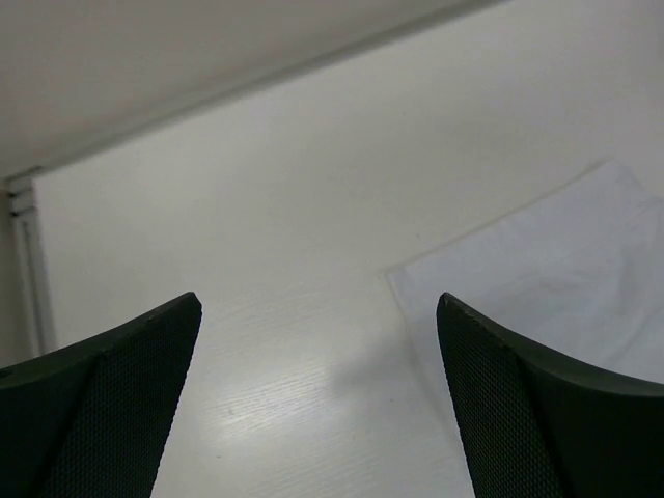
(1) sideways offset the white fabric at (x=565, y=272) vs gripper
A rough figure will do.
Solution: Right 25 cm.
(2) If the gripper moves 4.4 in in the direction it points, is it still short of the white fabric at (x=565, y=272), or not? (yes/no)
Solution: Yes.
